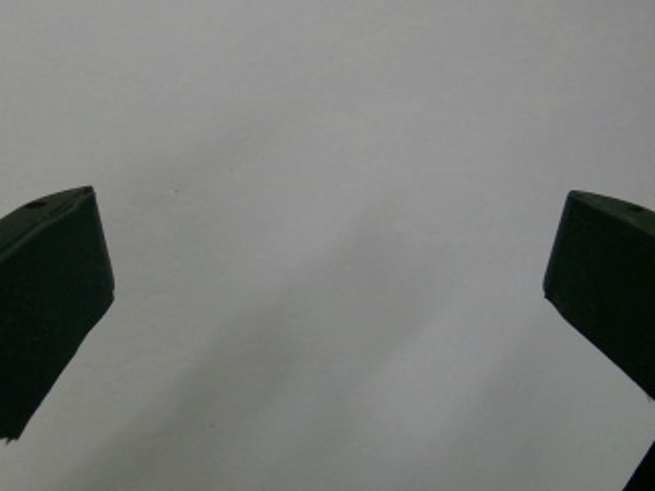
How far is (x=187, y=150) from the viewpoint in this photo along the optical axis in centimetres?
18.0

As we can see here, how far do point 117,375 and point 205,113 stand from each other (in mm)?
112

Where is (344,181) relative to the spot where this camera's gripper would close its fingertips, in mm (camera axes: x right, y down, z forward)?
(8, -22, 75)

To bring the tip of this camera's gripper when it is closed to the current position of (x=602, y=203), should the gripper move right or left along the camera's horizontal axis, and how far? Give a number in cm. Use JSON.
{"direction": "right", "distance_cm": 5.1}

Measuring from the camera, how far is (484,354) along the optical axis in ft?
0.52

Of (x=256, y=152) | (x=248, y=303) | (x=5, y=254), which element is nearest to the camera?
(x=5, y=254)

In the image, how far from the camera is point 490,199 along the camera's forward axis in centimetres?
18.8

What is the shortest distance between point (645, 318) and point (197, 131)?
0.17 m

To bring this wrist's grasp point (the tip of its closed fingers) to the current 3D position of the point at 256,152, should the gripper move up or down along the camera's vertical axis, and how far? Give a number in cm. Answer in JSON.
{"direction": "up", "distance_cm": 3.4}

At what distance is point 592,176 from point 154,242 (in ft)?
0.61

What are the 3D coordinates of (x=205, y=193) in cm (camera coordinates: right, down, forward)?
(-4.8, -2.1, 17.2)

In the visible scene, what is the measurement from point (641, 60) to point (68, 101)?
283mm

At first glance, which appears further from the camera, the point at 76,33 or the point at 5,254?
the point at 76,33

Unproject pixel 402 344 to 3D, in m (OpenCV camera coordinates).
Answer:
(0.026, 0.034, 0.156)

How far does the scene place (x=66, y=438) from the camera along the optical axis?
129 millimetres

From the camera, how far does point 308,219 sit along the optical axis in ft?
0.57

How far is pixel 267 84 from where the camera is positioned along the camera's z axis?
0.20 metres

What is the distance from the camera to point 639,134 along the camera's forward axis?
216 mm

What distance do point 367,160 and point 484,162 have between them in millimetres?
52

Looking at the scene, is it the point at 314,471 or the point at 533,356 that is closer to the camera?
the point at 314,471

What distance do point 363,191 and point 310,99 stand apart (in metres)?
0.05

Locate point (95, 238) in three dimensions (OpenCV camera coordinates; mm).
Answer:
(-44, -1, 82)

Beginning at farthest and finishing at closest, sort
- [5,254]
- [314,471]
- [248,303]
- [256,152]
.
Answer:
[256,152]
[248,303]
[314,471]
[5,254]

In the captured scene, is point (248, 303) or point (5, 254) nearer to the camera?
point (5, 254)

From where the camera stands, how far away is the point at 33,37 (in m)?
0.20

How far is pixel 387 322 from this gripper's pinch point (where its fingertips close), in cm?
6.4

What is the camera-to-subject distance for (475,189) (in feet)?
0.62
